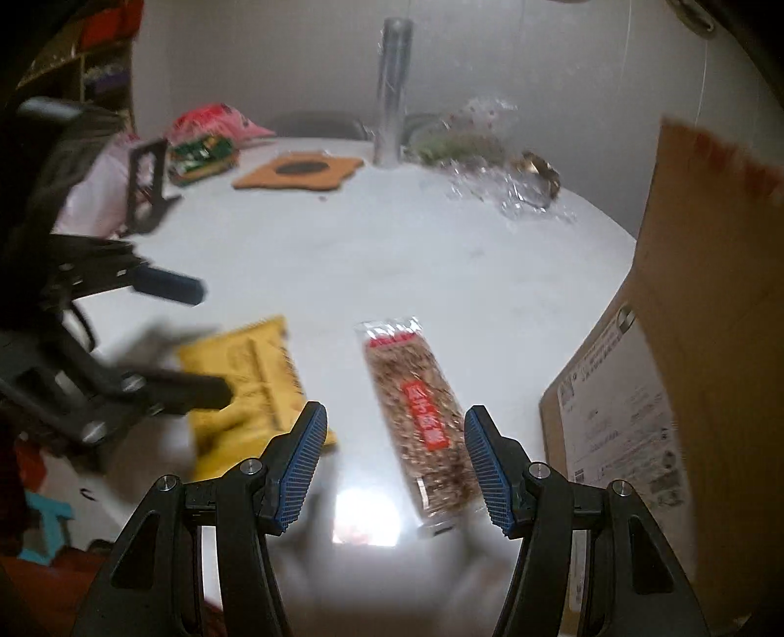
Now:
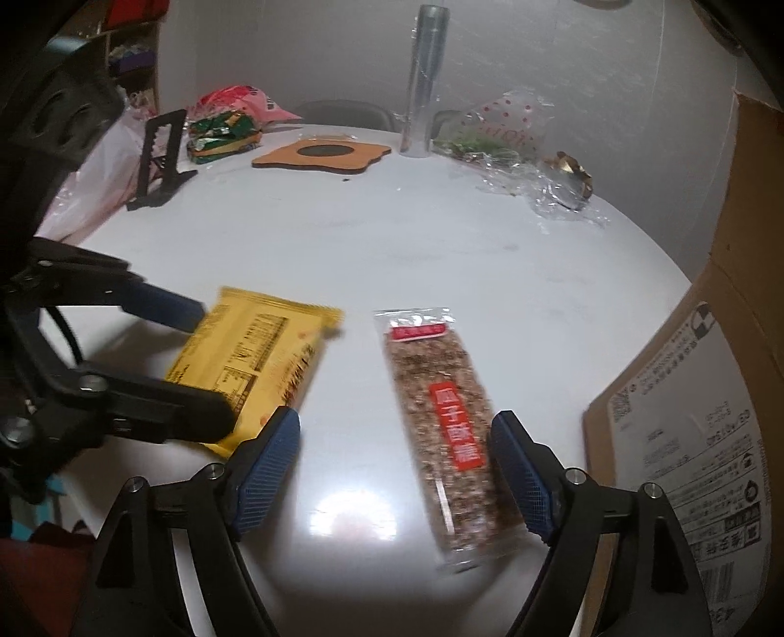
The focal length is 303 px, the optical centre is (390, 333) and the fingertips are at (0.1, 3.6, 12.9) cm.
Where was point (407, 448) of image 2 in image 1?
[386, 434]
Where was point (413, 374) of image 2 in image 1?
[388, 376]
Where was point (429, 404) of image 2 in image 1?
[403, 399]
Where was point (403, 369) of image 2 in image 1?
[380, 372]
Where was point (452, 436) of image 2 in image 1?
[422, 423]
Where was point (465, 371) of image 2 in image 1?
[432, 370]
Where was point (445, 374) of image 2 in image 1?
[415, 374]
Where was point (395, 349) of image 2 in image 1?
[373, 355]
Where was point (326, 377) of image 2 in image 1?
[317, 382]
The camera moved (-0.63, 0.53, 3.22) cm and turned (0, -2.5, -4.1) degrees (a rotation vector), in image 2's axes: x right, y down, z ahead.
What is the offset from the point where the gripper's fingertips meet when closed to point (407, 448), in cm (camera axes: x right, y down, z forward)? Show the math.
Same point in image 1: (386, 434)
Lens distortion: small
Corrected for the turn = (386, 434) rotated by (0, 2.5, 4.1) degrees = (392, 434)
Parallax in x = 392 − 407 = -15 px
Pixels from centre = 392 − 390 = 2 px
Depth = (focal length × move right − pixels from centre × move ahead) / parallax = (303 × (-0.63) − 2 × 3.22) / (-15) = (-190.89 − 6.44) / (-15) = -197.33 / (-15) = 13.2 cm
Right of the camera ≈ 0.8 cm
Down from the camera ≈ 5.2 cm
Offset = (right, down, depth) − fingertips = (0.8, 5.2, 13.2) − (0.1, 3.6, 12.9) = (0.7, 1.6, 0.3) cm
Between the fingers? maybe
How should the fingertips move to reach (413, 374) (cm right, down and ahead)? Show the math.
Same point in image 1: (388, 376)
Lens distortion: small
Corrected for the turn = (388, 376) rotated by (0, 2.5, 4.1) degrees = (398, 376)
Parallax in x = 398 − 413 = -15 px
Pixels from centre = 398 − 390 = 8 px
Depth = (focal length × move right − pixels from centre × move ahead) / parallax = (303 × (-0.63) − 8 × 3.22) / (-15) = (-190.89 − 25.76) / (-15) = -216.65 / (-15) = 14.4 cm
Right of the camera = (x − centre x) × depth / focal length = (413 − 390) × 14.4 / 303 = 1.1 cm
Down from the camera = (y − centre y) × depth / focal length = (374 − 333) × 14.4 / 303 = 1.9 cm
Offset = (right, down, depth) − fingertips = (1.1, 1.9, 14.4) − (0.1, 3.6, 12.9) = (1.0, -1.7, 1.5) cm
Between the fingers? no
